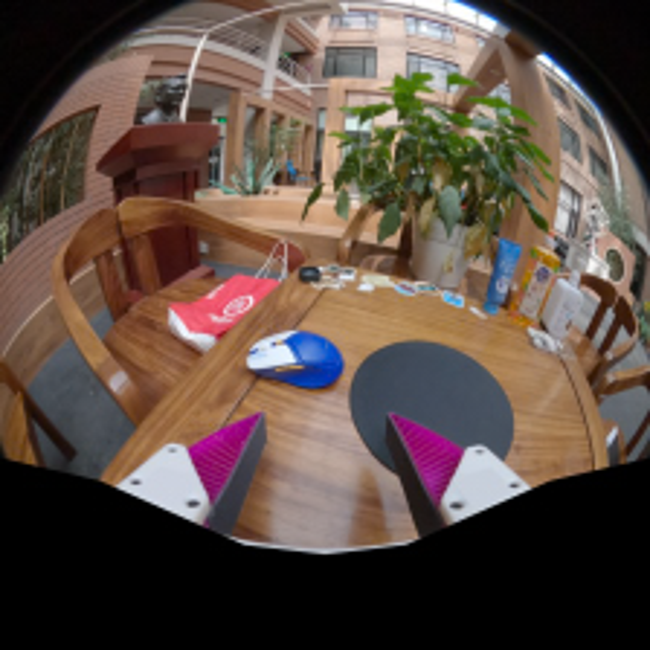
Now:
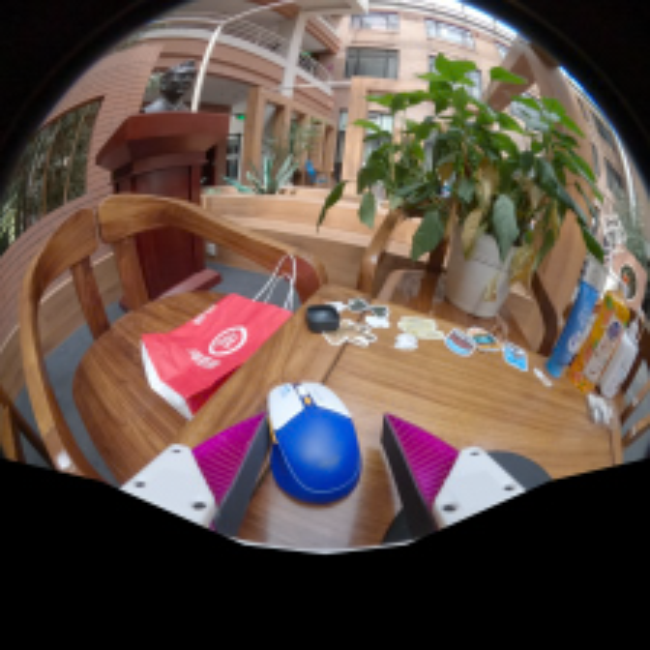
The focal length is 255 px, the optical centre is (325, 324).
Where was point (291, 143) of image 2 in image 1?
[271, 144]
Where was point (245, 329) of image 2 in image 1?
[251, 296]
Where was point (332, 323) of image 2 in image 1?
[316, 277]
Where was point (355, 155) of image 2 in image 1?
[333, 154]
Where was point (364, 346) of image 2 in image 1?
[337, 289]
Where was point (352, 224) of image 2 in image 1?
[330, 219]
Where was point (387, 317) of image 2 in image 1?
[354, 275]
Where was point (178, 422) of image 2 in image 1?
[203, 362]
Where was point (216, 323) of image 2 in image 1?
[227, 295]
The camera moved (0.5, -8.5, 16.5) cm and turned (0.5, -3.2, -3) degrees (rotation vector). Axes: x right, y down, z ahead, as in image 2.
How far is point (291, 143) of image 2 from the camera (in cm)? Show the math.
Same point in image 1: (271, 144)
Lens distortion: too large to triangulate
Depth ~ 471.1 cm
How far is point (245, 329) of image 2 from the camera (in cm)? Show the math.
Same point in image 1: (251, 296)
Lens distortion: small
Corrected for the turn = (251, 296) rotated by (-0.5, 3.2, 3) degrees = (268, 295)
Shift in y = 295 - 329 = -34 px
Pixels from centre = 295 - 324 = -29 px
Depth = (focal length * move down - pixels from centre * move ahead) / shift = (255 * (-8.5) - (-29) * 16.5) / (-34) = (-2167.5 - (-478.5)) / (-34) = -1689 / (-34) = 49.7 cm
